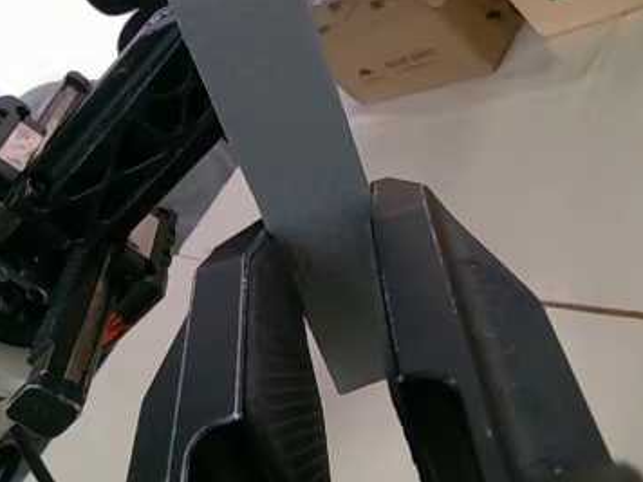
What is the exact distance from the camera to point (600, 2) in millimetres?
415

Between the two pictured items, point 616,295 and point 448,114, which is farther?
point 448,114

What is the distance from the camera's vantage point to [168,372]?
73 mm

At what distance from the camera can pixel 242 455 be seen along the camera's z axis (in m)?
0.067

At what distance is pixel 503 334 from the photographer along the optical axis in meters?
0.069

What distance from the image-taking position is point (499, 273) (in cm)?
7.6

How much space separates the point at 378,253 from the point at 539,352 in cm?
2.2

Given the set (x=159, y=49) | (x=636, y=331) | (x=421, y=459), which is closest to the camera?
(x=421, y=459)

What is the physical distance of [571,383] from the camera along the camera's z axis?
0.224ft

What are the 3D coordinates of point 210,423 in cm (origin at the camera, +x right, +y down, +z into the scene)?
(-1.0, 1.7, 6.6)

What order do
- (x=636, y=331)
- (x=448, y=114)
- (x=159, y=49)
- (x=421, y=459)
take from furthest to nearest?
(x=448, y=114)
(x=636, y=331)
(x=159, y=49)
(x=421, y=459)

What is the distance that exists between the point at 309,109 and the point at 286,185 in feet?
0.034

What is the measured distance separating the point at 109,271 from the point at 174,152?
0.035 meters

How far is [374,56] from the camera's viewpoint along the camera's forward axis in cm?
50.9

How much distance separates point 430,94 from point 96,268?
35.4 cm

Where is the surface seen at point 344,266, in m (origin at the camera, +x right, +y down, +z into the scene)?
(0.003, 0.003, 0.096)

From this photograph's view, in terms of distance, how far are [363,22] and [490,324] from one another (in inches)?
17.81

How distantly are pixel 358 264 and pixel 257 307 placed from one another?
0.069 feet

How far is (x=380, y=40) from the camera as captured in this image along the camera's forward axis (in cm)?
49.5

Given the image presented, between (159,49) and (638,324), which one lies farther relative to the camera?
(638,324)

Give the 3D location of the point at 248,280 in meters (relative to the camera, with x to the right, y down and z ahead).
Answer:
(-0.008, 0.004, 0.082)

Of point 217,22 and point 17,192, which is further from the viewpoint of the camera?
point 17,192

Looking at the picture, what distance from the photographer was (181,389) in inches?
2.79
